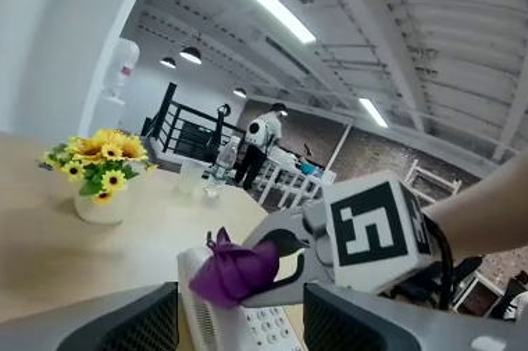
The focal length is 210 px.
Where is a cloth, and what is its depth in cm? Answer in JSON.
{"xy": [232, 269], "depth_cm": 20.4}
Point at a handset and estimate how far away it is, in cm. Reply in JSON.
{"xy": [224, 341], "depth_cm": 20.3}
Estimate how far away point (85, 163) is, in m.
0.295
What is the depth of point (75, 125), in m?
0.812
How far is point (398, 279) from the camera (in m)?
0.105
